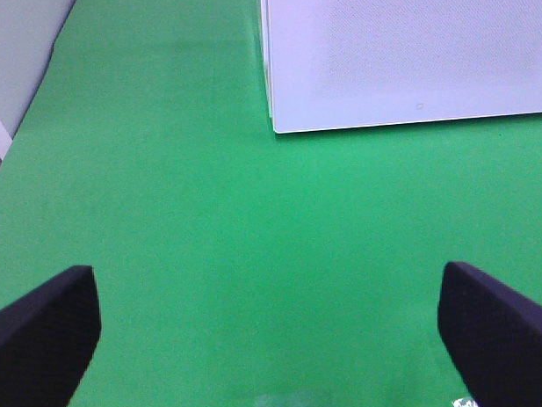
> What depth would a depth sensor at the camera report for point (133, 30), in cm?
71.5
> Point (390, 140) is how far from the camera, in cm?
52.1
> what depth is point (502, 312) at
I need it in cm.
9.5
